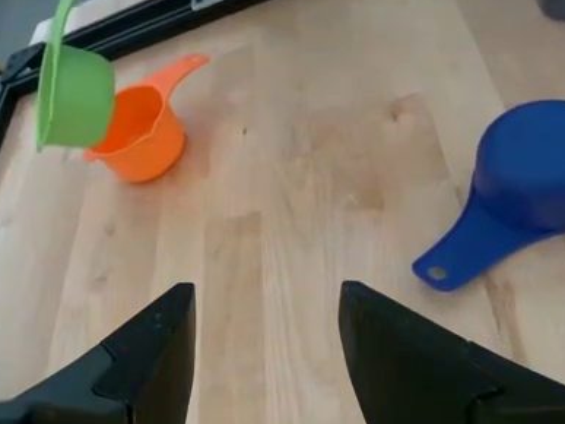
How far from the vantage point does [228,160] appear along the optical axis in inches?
16.91

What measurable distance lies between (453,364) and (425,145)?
31.8 centimetres

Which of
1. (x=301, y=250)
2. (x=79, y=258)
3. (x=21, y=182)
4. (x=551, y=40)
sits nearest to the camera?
(x=301, y=250)

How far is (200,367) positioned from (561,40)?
36.1 centimetres

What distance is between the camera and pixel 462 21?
1.403 feet

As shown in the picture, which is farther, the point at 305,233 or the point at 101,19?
the point at 101,19

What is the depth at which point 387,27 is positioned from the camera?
1.493 ft

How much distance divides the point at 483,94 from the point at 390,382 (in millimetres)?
343

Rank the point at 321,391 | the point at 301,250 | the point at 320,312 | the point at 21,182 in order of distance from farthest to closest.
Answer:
1. the point at 21,182
2. the point at 301,250
3. the point at 320,312
4. the point at 321,391

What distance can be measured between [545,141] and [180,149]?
0.294 metres

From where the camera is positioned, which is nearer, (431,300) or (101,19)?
(431,300)

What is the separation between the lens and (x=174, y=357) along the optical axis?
0.076 meters

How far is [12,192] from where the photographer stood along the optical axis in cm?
51.5

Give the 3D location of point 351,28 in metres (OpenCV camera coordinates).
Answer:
(0.064, -0.176, 0.472)

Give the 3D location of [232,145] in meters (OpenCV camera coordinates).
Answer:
(-0.047, -0.061, 0.437)

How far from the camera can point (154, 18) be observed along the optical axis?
0.597 metres

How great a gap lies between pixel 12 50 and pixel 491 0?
3122 millimetres

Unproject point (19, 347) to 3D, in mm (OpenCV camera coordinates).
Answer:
(-232, 119, 388)

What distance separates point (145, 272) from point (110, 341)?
33.1 centimetres

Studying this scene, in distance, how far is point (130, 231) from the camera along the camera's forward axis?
1.377ft

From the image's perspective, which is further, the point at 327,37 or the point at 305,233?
the point at 327,37

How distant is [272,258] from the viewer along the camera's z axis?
14.08 inches

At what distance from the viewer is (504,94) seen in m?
0.373
